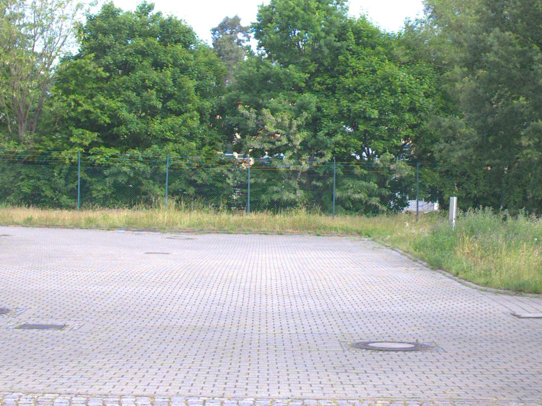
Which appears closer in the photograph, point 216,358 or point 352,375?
point 352,375

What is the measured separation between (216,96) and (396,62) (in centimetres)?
856

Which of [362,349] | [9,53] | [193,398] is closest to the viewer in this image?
[193,398]

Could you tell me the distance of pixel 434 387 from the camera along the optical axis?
10153 millimetres

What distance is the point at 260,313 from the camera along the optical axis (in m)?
16.5

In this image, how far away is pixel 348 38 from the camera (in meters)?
59.1

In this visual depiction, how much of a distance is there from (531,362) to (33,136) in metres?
49.9

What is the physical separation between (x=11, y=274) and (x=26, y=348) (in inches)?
346

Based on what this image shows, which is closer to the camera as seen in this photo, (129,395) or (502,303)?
(129,395)

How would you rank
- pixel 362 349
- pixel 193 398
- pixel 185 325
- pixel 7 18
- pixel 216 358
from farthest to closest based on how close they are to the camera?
pixel 7 18 > pixel 185 325 > pixel 362 349 > pixel 216 358 > pixel 193 398

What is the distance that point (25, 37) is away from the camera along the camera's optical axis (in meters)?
58.0

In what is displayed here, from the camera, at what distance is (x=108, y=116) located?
57.6 metres

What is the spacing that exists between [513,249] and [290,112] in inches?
1383

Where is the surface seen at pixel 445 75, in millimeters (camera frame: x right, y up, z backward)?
(7941, 5781, -59224)

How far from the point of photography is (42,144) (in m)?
58.6

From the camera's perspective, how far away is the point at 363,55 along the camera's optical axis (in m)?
59.8

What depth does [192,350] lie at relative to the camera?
12.5m

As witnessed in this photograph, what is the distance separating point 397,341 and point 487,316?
307cm

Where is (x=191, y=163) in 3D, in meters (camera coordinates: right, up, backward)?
(-3.52, 1.73, -57.64)

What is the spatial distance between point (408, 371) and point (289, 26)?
166 feet

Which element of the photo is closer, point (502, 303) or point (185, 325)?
point (185, 325)

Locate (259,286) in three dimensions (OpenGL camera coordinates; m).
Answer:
(-0.18, -1.28, -20.17)

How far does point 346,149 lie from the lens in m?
57.8
